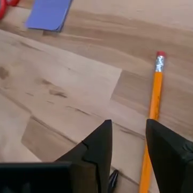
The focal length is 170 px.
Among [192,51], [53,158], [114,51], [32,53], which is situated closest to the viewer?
[192,51]

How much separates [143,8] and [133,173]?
0.158m

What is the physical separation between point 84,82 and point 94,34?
0.057 meters

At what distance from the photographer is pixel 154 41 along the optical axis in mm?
158

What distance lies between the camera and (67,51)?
0.221 meters

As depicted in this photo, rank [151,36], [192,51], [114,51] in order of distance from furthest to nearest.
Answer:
[114,51] > [151,36] > [192,51]

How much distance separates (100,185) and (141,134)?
0.095 m

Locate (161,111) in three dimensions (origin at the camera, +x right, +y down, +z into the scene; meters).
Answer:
(0.056, 0.013, 0.143)

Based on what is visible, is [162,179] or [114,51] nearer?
[162,179]

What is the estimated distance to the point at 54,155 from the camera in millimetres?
203

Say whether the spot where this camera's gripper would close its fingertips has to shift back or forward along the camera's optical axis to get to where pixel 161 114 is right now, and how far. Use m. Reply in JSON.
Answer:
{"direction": "forward", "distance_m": 0.035}

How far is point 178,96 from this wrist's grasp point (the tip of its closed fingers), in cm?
5.8

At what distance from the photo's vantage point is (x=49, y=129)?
214 millimetres

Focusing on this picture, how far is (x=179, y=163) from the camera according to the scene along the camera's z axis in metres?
0.061

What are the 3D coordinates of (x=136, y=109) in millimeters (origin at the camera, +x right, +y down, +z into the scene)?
(37, 12, 156)

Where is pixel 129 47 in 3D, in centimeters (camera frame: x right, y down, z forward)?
(3.3, -4.9, 17.2)

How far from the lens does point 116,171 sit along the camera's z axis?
0.511ft

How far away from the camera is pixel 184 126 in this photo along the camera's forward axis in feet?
0.429

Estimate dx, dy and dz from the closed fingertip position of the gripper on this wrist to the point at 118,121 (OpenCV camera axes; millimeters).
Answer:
(0, 5, 57)

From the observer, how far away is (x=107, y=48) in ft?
0.612

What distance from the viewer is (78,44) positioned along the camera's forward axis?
0.212 m

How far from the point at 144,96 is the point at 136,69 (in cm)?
2.8

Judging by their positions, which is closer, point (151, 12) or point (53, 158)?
point (151, 12)

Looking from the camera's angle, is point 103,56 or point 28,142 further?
point 28,142

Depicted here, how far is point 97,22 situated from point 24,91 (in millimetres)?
138

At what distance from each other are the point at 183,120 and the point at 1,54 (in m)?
0.301

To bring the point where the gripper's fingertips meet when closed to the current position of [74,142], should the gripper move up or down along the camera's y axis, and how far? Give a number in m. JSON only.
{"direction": "down", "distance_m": 0.031}
